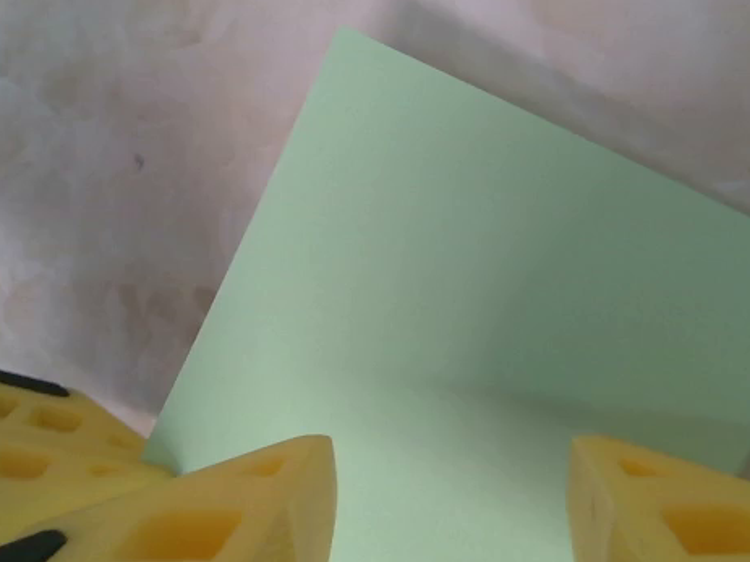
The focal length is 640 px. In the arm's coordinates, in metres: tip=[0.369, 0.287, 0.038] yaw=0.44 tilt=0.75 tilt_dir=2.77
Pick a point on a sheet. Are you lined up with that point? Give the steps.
Sheet: at (514, 268)
Going straight down, the gripper lands at: (522, 431)
Offset right in the picture ≈ -0.001 m
Offset up in the picture ≈ 0.029 m
Picture right, in the arm's axes = (cos(yaw), sin(yaw)) = (cos(0.44), sin(0.44)) = (0.905, 0.426)
Picture up, in the arm's axes = (-sin(yaw), cos(yaw)) = (-0.426, 0.905)
Move = offset right × picture right + offset up × picture up = -0.001 × (0.905, 0.426) + 0.029 × (-0.426, 0.905) = (-0.013, 0.026) m
New position = tip + move = (0.369, 0.287) + (-0.013, 0.026) = (0.356, 0.313) m
Length of the move = √((-0.013)² + 0.026²) = 0.029 m
Lined up (within 0.02 m)? 0.029 ≥ 0.02, so no
